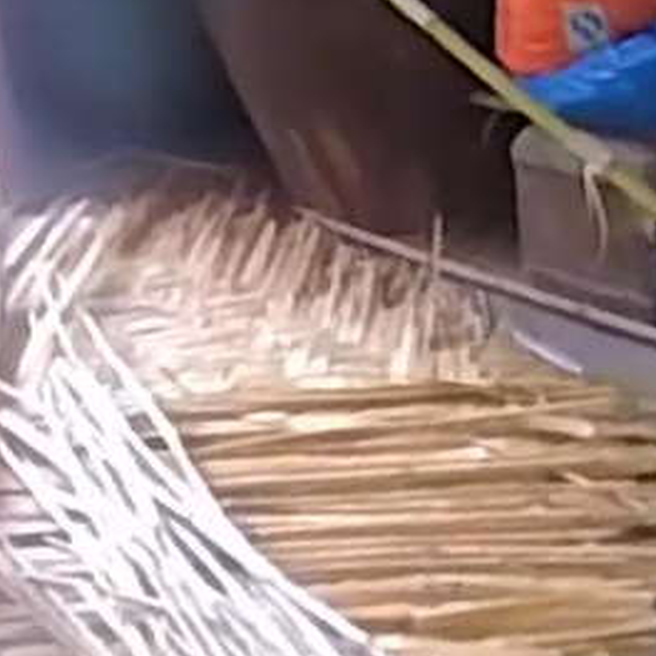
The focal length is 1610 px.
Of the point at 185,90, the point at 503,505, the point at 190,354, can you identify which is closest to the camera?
the point at 503,505

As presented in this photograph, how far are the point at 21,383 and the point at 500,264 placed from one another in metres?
0.504

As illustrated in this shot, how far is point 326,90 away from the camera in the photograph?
71.38 inches

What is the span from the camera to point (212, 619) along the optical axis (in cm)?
120.0

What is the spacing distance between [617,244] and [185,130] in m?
0.643

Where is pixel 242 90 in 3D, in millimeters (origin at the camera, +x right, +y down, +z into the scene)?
(-100, -278, 1885)

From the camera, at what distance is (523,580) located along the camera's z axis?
1210 mm

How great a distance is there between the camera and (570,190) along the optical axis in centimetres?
159.4

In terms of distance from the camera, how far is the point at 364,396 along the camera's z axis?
1496 millimetres

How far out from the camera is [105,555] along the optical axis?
129.7 centimetres

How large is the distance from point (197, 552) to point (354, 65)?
691mm

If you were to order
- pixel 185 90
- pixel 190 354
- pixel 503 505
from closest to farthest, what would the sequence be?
pixel 503 505
pixel 190 354
pixel 185 90

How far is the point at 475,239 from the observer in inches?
67.25

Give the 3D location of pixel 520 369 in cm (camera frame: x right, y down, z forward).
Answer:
(17.8, 3.8, 147.9)

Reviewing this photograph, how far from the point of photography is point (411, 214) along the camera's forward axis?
1.798m

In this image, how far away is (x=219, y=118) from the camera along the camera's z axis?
1.925 metres

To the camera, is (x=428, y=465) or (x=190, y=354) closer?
(x=428, y=465)

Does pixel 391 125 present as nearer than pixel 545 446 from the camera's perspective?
No

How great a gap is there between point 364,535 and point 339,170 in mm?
661

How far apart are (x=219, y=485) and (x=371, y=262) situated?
1.445ft

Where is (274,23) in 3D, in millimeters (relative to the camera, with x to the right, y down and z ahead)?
(-60, -345, 1817)

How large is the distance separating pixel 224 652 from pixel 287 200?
0.825 m
